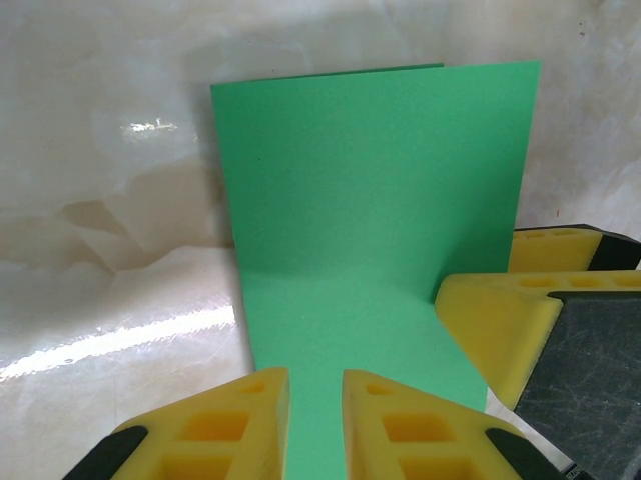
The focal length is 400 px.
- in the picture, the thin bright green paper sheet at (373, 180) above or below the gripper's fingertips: above
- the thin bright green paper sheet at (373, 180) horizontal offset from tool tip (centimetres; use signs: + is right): +1.6
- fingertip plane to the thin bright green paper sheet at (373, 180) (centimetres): 4.0
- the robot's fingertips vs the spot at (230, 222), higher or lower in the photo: lower
